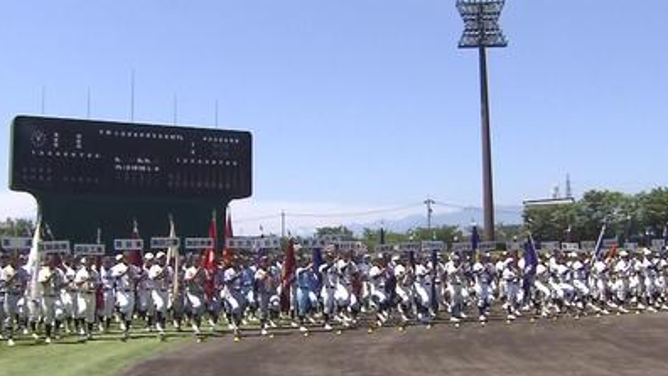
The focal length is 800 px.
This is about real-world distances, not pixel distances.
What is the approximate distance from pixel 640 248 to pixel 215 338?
24239mm

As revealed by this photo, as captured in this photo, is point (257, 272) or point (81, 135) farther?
point (81, 135)

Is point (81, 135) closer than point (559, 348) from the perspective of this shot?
No

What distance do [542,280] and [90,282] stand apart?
17.1m

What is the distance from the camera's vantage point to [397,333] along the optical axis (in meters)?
24.2

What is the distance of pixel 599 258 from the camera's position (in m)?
33.8

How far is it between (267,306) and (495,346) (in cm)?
730

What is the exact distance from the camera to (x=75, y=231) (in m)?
38.8

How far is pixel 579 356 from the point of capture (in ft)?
63.8

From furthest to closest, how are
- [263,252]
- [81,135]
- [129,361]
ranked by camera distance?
[81,135], [263,252], [129,361]

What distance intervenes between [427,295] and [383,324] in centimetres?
187

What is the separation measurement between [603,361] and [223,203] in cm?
2731

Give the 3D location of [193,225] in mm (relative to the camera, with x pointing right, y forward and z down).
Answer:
(-7515, 42643, 1981)

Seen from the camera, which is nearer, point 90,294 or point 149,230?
point 90,294

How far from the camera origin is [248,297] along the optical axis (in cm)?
2506

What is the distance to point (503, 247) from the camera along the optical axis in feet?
119

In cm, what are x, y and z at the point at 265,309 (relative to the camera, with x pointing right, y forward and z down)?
(-208, 2443, 369)

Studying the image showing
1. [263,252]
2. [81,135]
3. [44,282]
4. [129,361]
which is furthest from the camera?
[81,135]

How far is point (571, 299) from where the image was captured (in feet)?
104

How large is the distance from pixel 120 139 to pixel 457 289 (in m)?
20.4

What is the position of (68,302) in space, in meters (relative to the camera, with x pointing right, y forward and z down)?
(-7.63, 22.89, 3.29)

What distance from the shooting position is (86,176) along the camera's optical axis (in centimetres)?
3933

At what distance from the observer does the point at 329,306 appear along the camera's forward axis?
85.8 feet
